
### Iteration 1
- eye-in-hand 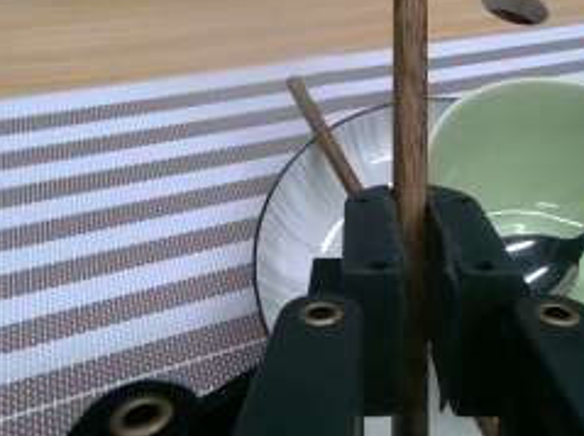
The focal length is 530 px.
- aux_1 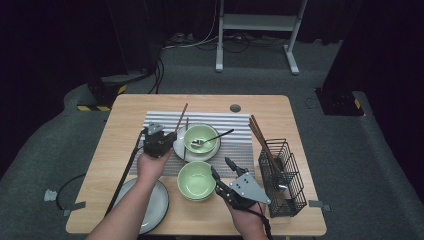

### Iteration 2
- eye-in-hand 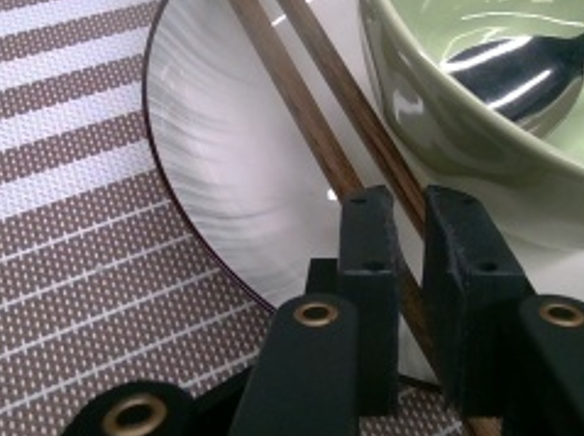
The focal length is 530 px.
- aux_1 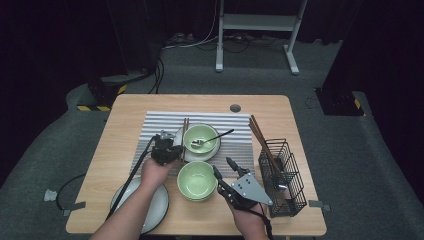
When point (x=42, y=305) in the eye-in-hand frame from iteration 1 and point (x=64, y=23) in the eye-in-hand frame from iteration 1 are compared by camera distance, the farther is point (x=64, y=23) in the eye-in-hand frame from iteration 1.
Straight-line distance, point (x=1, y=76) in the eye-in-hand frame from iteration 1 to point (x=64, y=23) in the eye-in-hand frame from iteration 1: 5.5 centimetres.
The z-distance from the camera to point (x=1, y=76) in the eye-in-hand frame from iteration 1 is 29.0 centimetres.
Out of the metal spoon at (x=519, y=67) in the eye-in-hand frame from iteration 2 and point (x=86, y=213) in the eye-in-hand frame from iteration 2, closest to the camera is the metal spoon at (x=519, y=67) in the eye-in-hand frame from iteration 2.
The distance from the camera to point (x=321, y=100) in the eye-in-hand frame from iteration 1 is 28.9 centimetres.
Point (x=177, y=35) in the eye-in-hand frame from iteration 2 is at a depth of 15.3 centimetres.
